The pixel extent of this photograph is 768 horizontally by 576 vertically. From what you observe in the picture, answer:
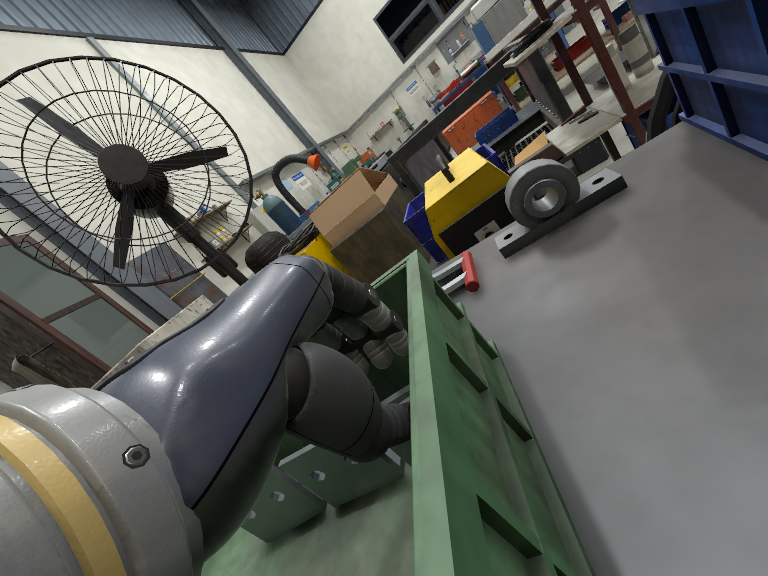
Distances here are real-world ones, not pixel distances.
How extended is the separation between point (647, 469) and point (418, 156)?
3.06 metres

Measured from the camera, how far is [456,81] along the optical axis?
255.38 inches

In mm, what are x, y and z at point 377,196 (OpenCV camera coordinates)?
(-39, -548, 1921)

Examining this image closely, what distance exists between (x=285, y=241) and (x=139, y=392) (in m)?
2.59

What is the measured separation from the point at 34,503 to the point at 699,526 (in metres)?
0.20

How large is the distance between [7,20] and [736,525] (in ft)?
23.34

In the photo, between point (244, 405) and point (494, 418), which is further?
point (494, 418)

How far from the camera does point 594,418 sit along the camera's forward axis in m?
0.18

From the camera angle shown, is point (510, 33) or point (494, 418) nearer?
point (494, 418)

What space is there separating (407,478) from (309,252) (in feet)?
6.24

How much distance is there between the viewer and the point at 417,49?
8.95 m

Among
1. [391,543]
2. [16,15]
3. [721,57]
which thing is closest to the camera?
[391,543]

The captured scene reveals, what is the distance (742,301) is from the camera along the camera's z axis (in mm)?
169

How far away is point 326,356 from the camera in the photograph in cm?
10.1

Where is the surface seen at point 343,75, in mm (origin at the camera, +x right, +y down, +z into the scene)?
(-1217, -6387, 9641)

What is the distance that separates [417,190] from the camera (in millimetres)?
2379

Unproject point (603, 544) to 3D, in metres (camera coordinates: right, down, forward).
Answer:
(0.093, 0.109, 0.136)

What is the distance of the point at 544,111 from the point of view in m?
2.71

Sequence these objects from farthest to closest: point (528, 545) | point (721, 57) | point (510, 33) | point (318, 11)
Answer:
point (318, 11) → point (510, 33) → point (721, 57) → point (528, 545)

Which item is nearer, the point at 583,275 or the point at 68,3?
the point at 583,275

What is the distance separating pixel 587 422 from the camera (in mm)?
177

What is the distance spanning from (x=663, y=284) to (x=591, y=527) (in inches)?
6.08

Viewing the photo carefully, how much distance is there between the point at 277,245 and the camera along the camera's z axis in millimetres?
2444
